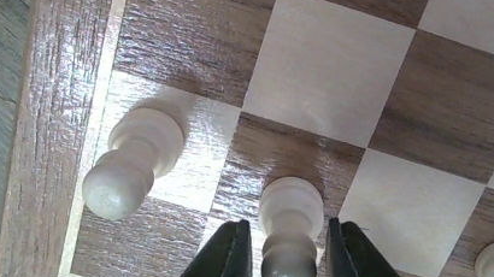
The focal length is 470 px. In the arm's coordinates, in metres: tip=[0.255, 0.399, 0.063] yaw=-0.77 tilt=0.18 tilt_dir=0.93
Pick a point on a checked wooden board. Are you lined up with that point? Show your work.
Checked wooden board: pixel (352, 28)
Spot straight below the gripper: (287, 249)
Offset right in the picture ≈ 0.013 m
Offset up in the picture ≈ 0.042 m
Picture right, in the arm's axes = (cos(yaw), sin(yaw)) = (cos(-0.77), sin(-0.77)) = (0.718, -0.696)
Picture up, in the arm's axes = (-sin(yaw), cos(yaw)) = (0.696, 0.718)
Move = offset right · picture right + offset up · picture up = 0.013 · (0.718, -0.696) + 0.042 · (0.696, 0.718) = (0.039, 0.021) m
New position = tip + move = (0.255, 0.399) + (0.039, 0.021) = (0.294, 0.420) m
Distance to move = √(0.039² + 0.021²) = 0.044 m
Lined up (within 0.02 m)? 0.044 ≥ 0.02, so no
